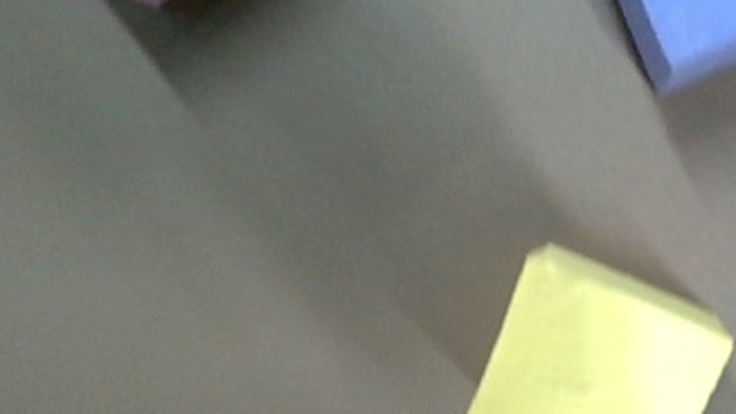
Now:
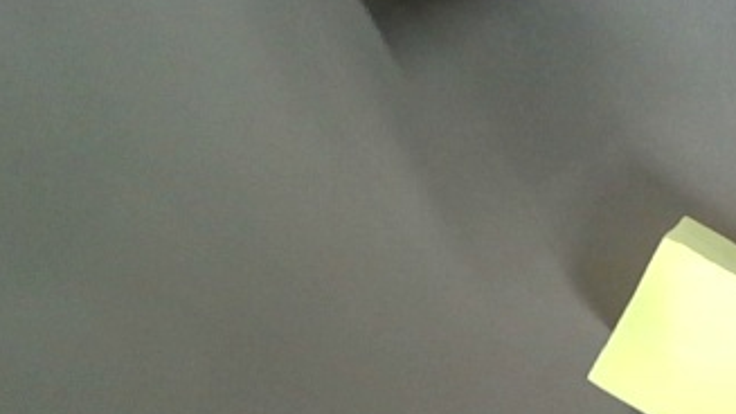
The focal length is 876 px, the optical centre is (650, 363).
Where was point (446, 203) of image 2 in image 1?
[266, 264]
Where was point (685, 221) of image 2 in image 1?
[550, 246]
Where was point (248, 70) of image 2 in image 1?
out of view
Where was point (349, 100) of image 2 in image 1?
[132, 154]
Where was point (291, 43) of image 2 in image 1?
[50, 95]
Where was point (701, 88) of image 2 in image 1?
[549, 99]
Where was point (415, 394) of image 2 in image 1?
out of view
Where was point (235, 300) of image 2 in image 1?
out of view
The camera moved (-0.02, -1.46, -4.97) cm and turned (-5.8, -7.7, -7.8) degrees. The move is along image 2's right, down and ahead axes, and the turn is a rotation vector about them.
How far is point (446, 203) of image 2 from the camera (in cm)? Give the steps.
In image 1: (266, 264)
Lens distortion: small
With the camera's turn undone = (266, 264) rotated by (5.8, 7.7, 7.8) degrees = (415, 137)
Parallax in y = 137 - 203 = -66 px
Pixels from centre = 137 - 363 = -226 px
Depth = (focal length * move down - pixels from centre * move ahead) / parallax = (876 * (-1.46) - (-226) * (-4.97)) / (-66) = (-1278.96 - 1123.22) / (-66) = -2402.18 / (-66) = 36.4 cm
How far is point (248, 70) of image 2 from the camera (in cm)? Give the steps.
In image 1: out of view, so can't triangulate
Estimated depth ~ 35.7 cm
